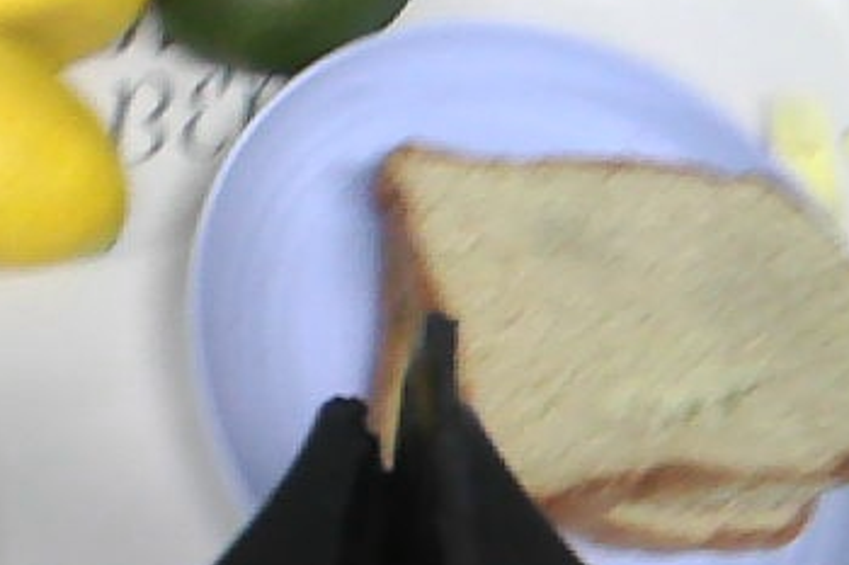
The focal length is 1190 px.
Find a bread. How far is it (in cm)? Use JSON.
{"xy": [685, 367], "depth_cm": 30.7}
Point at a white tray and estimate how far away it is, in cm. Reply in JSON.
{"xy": [71, 500], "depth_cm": 30.5}
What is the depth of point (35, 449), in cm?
30.7
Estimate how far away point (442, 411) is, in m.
0.11
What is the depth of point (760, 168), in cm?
39.9
